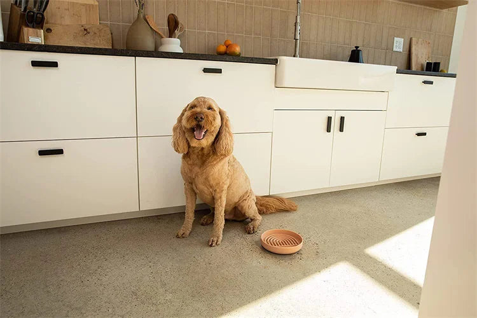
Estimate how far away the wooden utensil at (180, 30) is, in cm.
251.8
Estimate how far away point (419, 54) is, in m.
3.709
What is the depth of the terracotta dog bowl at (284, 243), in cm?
186.7
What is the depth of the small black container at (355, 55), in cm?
297.7
